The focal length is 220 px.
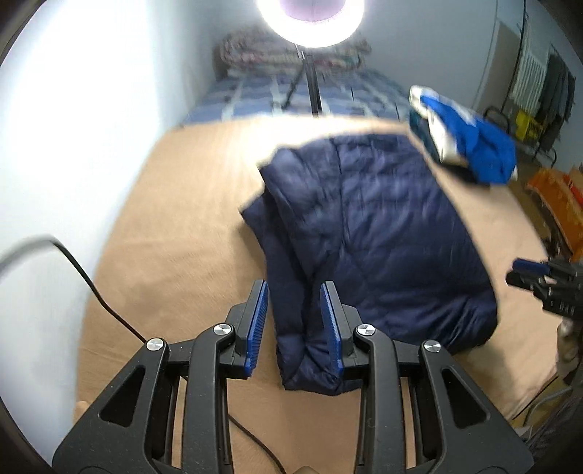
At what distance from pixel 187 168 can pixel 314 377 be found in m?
0.430

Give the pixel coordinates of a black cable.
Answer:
(90, 284)

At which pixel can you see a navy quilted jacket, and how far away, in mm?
[382,237], 253 mm

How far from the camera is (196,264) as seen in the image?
0.284 metres

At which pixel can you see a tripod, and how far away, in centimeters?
(313, 91), 52.9 centimeters

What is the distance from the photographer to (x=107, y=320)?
22.6cm

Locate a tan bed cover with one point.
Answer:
[175, 226]

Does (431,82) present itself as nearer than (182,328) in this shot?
No

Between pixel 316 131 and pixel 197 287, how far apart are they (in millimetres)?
451

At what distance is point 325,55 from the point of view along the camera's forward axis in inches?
32.34

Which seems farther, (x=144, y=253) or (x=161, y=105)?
(x=161, y=105)

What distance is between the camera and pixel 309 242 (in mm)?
244

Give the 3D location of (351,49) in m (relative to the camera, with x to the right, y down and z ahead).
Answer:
(0.295, -0.866, 0.783)

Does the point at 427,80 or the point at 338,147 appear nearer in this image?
the point at 338,147

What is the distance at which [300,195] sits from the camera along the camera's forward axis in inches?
10.53

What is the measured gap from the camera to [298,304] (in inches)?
9.17

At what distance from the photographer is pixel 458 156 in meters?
0.388

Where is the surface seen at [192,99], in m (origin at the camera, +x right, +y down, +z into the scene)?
(-0.329, -0.451, 0.622)

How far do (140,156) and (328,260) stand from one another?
426mm

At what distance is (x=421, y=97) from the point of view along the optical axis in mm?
465

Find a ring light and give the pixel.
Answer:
(309,21)

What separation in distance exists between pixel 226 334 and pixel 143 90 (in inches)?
20.92
